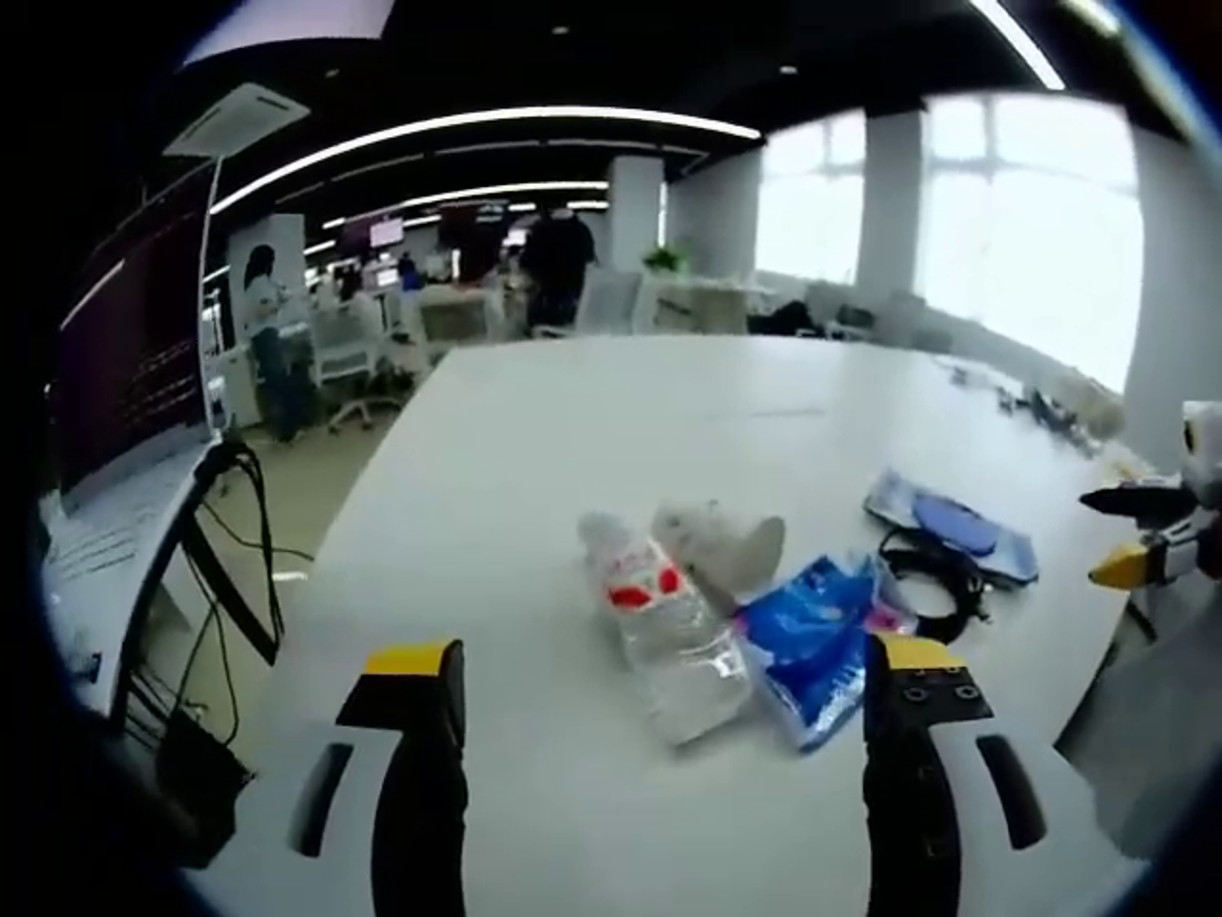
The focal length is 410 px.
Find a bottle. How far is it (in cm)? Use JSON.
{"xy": [680, 648], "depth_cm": 20.5}
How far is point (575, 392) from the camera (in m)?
0.67
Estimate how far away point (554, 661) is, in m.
0.23
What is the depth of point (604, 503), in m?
0.39
